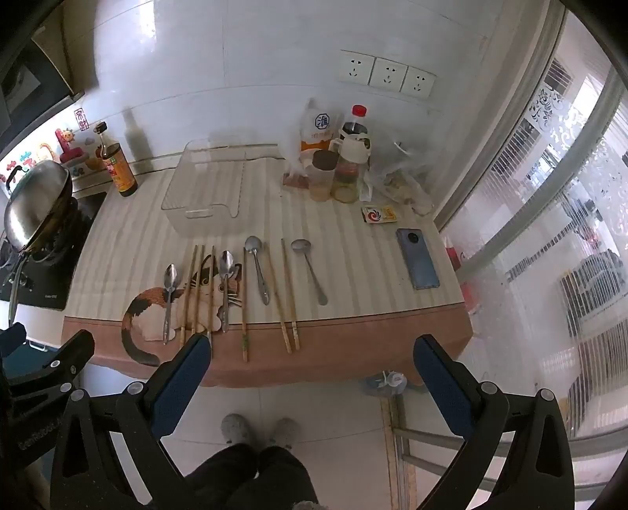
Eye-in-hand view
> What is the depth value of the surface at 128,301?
39.1 cm
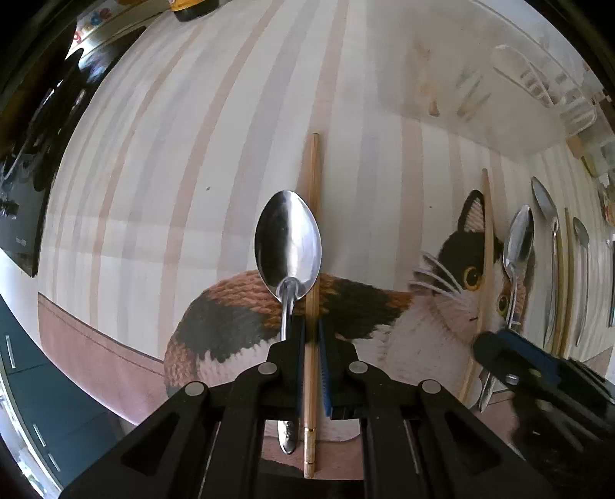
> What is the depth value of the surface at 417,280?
12.6 cm
